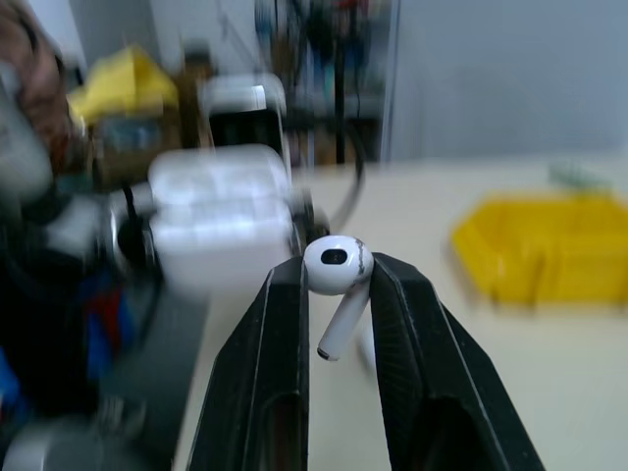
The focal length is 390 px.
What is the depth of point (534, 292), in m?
0.359
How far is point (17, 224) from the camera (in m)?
0.269
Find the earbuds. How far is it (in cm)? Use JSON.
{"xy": [336, 270], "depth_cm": 9.4}
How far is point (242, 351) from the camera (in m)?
0.064
